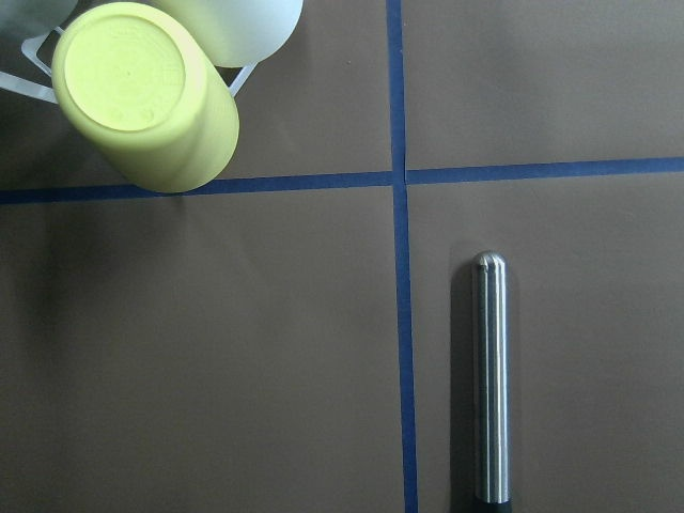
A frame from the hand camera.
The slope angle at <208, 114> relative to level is 89°.
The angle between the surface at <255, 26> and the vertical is 10°.
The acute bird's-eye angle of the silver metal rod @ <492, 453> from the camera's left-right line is 88°.
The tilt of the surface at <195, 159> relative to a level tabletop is 86°.
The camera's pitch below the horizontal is 84°.
